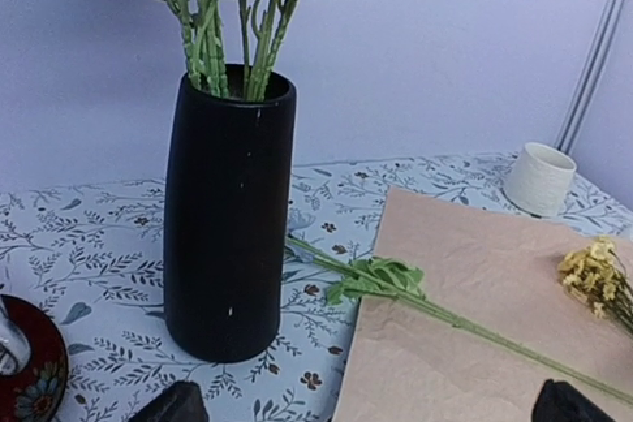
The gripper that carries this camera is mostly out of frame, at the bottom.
The lateral shift required before the jaws line up with the striped cup located at column 0, row 343 is 9.1 inches to the left.
Distance from the fingertips to the black vase located at column 229, row 167: 6.9 inches.
In the gripper's forward direction, the gap from the tips to the striped cup located at column 0, row 343 measures 2.9 inches.
